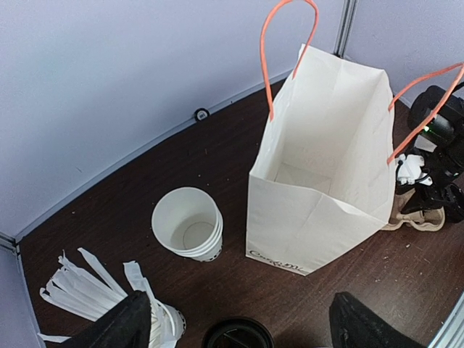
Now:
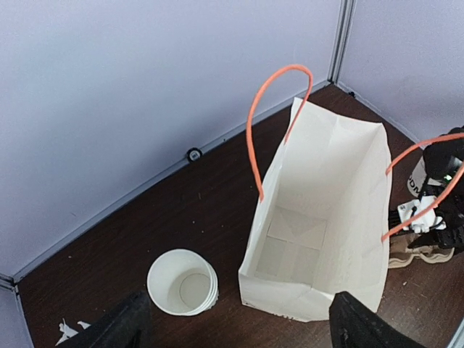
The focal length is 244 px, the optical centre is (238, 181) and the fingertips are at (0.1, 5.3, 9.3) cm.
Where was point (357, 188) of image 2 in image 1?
[361, 133]
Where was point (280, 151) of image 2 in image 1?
[288, 86]
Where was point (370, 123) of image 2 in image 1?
[373, 69]
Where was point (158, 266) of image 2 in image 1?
[163, 206]
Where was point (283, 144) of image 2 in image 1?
[291, 79]
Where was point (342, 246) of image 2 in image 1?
[348, 188]
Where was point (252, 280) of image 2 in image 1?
[262, 189]
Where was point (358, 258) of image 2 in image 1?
[364, 189]
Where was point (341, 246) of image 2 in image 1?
[347, 189]
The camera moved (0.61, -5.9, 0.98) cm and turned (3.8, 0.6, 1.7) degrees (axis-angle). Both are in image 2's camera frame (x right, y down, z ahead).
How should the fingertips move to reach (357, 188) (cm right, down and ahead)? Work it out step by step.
In image 1: (361, 133)
Lens distortion: too large to triangulate
Depth ≈ 29.4 cm
Right of the camera ≈ 15.5 cm
Down from the camera ≈ 0.9 cm
Offset = (right, down, depth) − fingertips = (15.5, 0.9, 29.4) − (0.1, 5.3, 9.3) = (15.4, -4.4, 20.1) cm
If I closed now, would that point be between the fingertips? no
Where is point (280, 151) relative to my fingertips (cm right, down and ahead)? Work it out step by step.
In image 1: (288, 86)
Lens distortion: too large to triangulate
Depth ≈ 23.5 cm
Right of the camera ≈ 4.2 cm
Down from the camera ≈ -2.9 cm
Offset = (right, down, depth) − fingertips = (4.2, -2.9, 23.5) − (0.1, 5.3, 9.3) = (4.1, -8.2, 14.2) cm
If I closed now, would that point be between the fingertips? no
